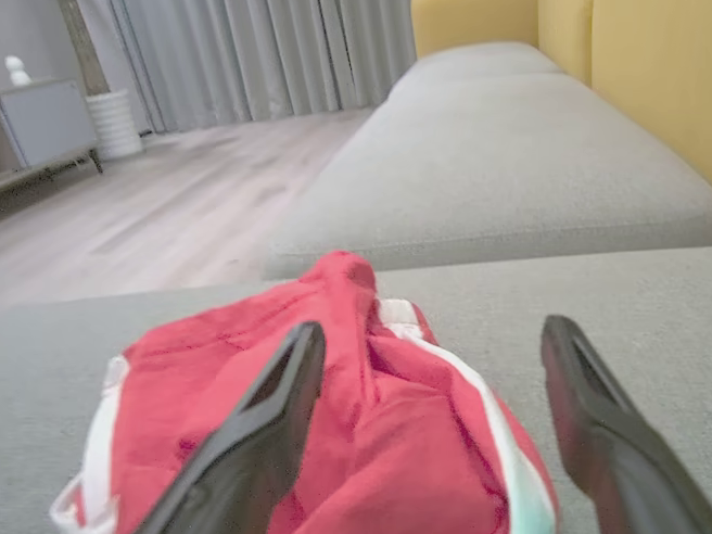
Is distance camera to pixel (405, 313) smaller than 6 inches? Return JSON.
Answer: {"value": false}
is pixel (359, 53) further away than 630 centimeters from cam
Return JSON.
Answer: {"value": false}
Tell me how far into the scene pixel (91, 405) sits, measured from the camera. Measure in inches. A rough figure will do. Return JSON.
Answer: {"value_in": 13}
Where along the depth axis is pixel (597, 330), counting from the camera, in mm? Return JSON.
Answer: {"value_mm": 287}
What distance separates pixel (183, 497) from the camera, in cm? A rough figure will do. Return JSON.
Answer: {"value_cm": 7}
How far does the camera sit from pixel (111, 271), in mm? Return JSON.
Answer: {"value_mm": 1666}
